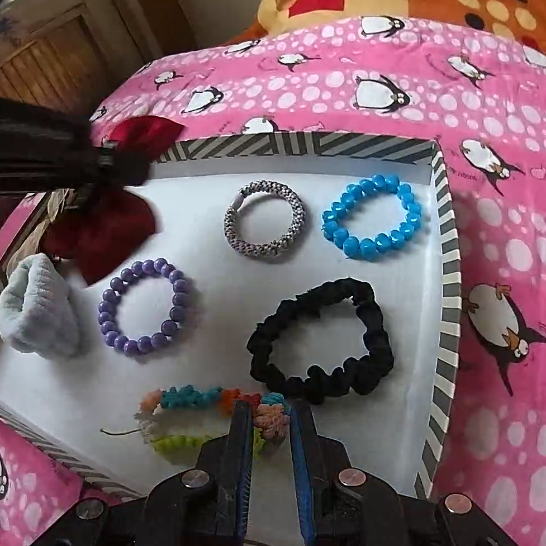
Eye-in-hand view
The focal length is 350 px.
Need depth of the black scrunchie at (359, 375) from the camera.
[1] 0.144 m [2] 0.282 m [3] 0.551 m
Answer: 1
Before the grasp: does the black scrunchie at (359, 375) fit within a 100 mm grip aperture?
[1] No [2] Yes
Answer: 2
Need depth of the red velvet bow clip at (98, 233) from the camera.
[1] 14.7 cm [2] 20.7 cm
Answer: 1
